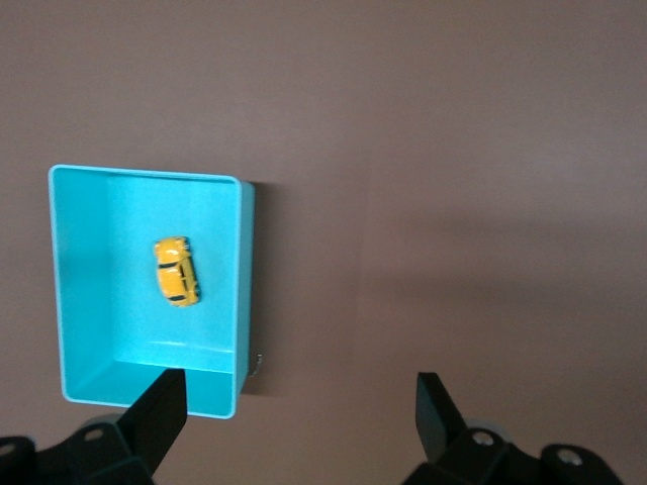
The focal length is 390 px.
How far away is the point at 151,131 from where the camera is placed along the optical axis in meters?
0.556

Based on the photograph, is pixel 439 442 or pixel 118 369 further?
pixel 118 369

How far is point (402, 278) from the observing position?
57.0 cm

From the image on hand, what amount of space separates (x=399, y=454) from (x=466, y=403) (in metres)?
0.135

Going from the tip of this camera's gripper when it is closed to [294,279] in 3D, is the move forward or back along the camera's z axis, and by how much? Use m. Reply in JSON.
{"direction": "forward", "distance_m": 0.417}

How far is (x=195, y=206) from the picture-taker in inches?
22.54

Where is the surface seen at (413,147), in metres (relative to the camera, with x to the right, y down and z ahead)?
(0.120, -0.137, 0.537)

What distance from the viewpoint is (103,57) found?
542mm

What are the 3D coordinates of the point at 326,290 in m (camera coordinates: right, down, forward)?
(-0.001, 0.065, 0.581)

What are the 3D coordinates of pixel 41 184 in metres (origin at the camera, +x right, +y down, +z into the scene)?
(-0.426, -0.094, 0.581)

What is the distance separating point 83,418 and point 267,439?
31.2 centimetres

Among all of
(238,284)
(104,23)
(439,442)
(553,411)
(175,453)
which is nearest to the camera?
(439,442)

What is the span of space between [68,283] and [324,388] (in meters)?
0.389

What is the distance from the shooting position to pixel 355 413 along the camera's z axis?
613 mm

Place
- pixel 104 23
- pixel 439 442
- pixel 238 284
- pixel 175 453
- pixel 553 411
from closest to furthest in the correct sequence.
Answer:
pixel 439 442 → pixel 238 284 → pixel 104 23 → pixel 553 411 → pixel 175 453

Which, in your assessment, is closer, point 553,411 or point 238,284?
point 238,284

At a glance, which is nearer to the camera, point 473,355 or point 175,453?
point 473,355

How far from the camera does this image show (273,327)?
59.7 cm

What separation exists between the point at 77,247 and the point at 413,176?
0.464m

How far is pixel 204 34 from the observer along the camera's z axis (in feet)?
1.732

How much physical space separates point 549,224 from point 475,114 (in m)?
0.185

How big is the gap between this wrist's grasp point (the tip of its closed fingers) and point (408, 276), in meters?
0.426

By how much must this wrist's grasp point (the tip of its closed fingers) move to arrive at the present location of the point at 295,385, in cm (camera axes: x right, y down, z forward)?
(-3.8, 15.5, 44.8)

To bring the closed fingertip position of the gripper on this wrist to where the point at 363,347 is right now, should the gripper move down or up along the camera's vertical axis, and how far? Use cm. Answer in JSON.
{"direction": "down", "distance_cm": 8.9}

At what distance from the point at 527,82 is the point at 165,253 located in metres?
0.547

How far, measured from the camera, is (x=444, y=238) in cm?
55.7

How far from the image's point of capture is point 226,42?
0.528 m
